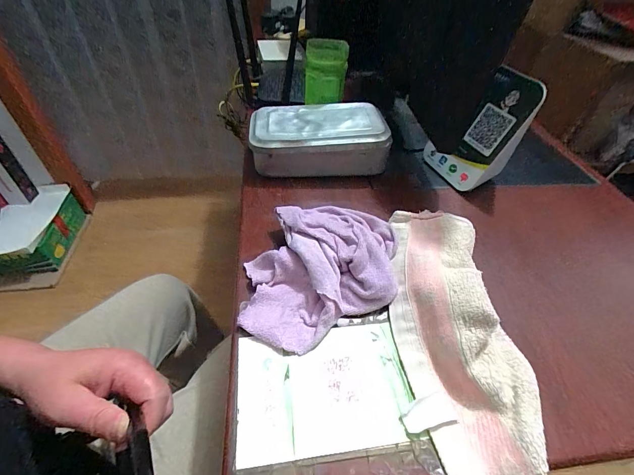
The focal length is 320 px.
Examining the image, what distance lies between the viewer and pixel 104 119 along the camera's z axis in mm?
1137

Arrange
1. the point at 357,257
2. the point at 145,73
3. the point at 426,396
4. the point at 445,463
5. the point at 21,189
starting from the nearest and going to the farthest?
the point at 445,463 < the point at 426,396 < the point at 357,257 < the point at 145,73 < the point at 21,189

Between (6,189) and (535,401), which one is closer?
(535,401)

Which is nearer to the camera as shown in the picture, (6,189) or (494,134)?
(494,134)

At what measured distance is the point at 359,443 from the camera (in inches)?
9.61

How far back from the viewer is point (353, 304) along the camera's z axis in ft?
1.055

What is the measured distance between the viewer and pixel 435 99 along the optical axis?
0.586 m

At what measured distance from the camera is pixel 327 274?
312mm

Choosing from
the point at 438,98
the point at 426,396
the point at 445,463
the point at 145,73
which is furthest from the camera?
the point at 145,73

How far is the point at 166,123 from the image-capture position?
114.0 centimetres

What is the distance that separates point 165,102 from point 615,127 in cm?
136.7

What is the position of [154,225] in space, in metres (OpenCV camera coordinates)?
(-0.688, -0.050, 1.347)

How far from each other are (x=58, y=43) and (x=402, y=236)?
3.890ft

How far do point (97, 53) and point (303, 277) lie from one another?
43.54 inches

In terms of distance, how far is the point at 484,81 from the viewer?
1.801 feet

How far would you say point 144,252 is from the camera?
50.20 inches

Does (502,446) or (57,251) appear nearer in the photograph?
(502,446)

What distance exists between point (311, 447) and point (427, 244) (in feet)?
0.738

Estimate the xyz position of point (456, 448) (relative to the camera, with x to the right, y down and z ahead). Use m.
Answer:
(0.107, 0.162, 0.245)

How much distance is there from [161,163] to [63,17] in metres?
0.520

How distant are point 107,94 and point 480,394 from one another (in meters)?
1.315

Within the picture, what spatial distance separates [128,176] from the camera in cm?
131.4

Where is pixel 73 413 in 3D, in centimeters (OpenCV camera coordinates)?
(-18.2, 13.1, 23.8)
